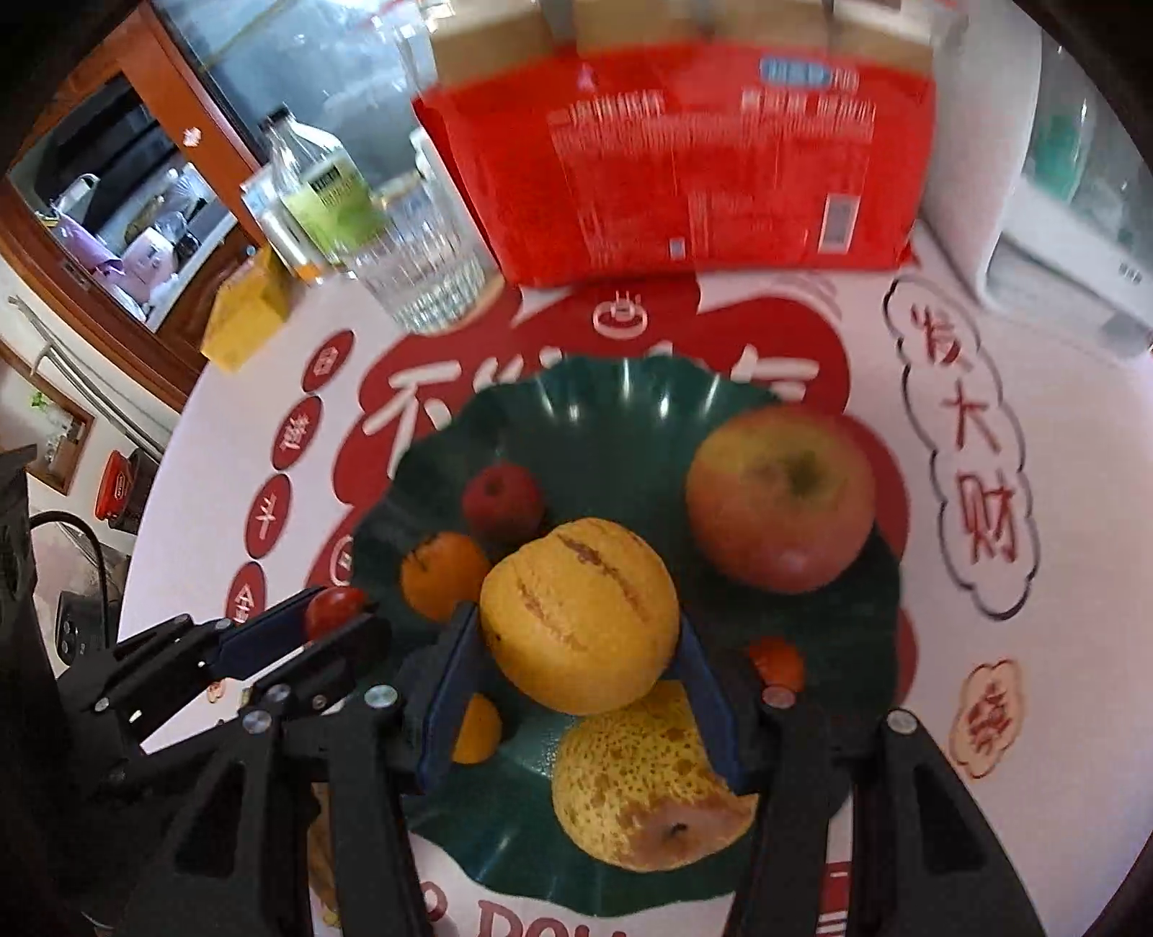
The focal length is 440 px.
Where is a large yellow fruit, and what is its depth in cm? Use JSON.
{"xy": [578, 613], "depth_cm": 9.6}
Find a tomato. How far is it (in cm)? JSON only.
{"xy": [338, 603], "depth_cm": 13.5}
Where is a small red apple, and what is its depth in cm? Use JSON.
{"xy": [778, 489], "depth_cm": 12.2}
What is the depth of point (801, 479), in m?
0.12
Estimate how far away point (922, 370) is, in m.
0.19
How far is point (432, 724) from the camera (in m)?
0.07
